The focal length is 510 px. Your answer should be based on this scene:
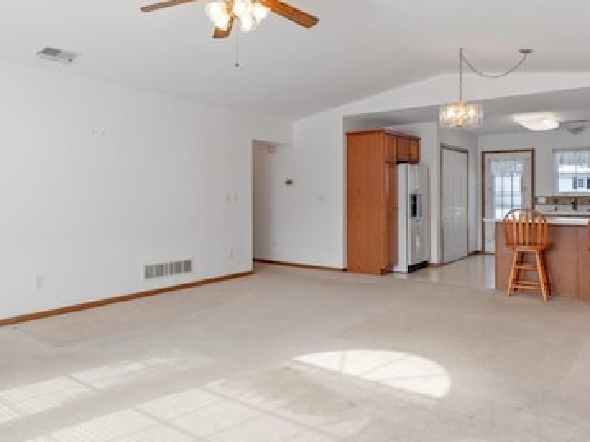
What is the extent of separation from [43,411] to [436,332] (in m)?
3.25

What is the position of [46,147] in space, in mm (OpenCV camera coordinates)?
(-2464, -733, 4803)

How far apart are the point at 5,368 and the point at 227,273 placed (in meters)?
3.96

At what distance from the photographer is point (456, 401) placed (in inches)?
126

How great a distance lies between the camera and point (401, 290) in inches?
264

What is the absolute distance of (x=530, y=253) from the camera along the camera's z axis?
6.61 meters

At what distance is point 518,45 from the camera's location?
5.10m

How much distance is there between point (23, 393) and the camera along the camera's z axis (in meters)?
3.02

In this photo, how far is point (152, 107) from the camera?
5.89 m

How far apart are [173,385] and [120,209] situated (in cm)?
286

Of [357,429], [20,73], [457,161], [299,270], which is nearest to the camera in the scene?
[357,429]

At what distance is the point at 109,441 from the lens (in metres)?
2.50

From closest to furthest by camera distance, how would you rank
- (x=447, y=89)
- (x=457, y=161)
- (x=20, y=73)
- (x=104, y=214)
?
(x=20, y=73)
(x=104, y=214)
(x=447, y=89)
(x=457, y=161)

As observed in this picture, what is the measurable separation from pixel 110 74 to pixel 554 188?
832cm

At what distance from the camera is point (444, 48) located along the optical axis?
5.37 m

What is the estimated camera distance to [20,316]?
4.65 m

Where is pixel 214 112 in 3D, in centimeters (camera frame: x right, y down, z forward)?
(-111, -147, 682)

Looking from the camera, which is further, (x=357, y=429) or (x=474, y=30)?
(x=474, y=30)

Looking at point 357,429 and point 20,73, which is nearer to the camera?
point 357,429

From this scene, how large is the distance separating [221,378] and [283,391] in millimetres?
451

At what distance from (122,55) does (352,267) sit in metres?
4.84

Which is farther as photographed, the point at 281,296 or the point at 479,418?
the point at 281,296

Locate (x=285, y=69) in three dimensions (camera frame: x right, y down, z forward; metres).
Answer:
(-0.13, -1.70, 5.73)
